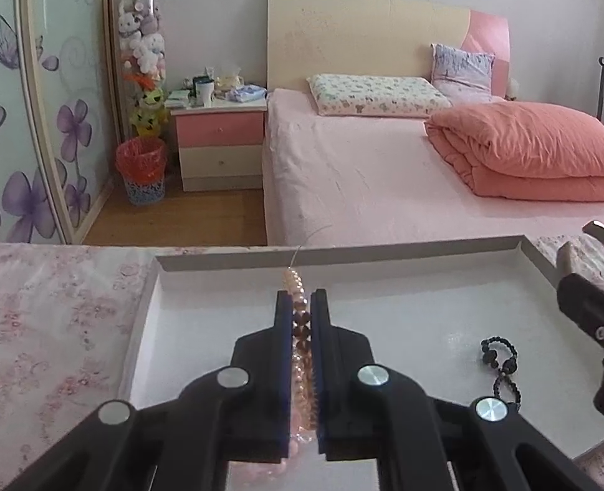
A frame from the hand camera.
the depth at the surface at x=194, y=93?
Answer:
Somewhere near 70 in.
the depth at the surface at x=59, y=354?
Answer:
Somewhere near 9 in.
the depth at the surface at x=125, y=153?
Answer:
Somewhere near 68 in.
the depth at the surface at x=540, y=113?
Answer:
Somewhere near 42 in.
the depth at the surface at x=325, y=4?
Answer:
Somewhere near 67 in.
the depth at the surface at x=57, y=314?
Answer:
Somewhere near 10 in.
